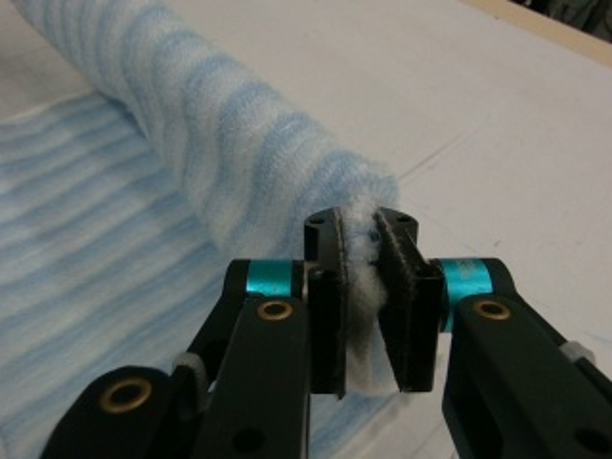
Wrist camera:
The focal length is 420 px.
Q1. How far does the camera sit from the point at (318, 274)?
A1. 0.08 m.

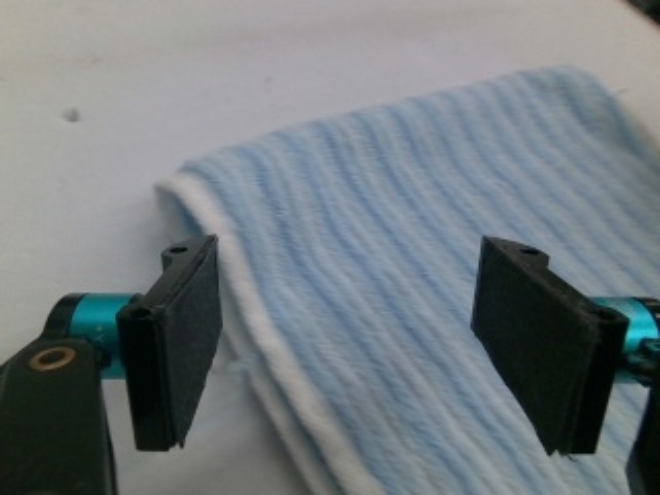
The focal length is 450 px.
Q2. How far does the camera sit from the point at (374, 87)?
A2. 0.23 m.

